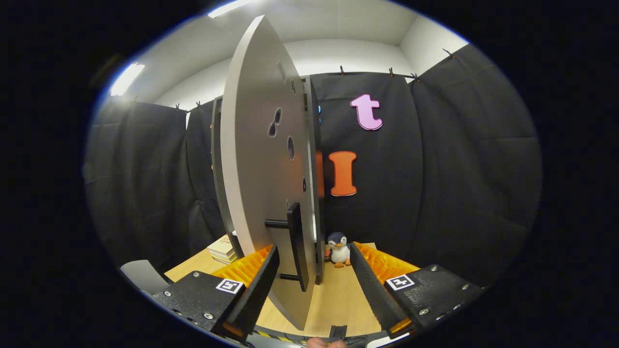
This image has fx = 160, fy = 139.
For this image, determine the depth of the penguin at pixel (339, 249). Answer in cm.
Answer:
Roughly 69.8 cm
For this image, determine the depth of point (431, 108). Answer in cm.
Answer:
Roughly 72.1 cm
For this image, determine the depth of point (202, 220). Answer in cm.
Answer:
Roughly 105.1 cm
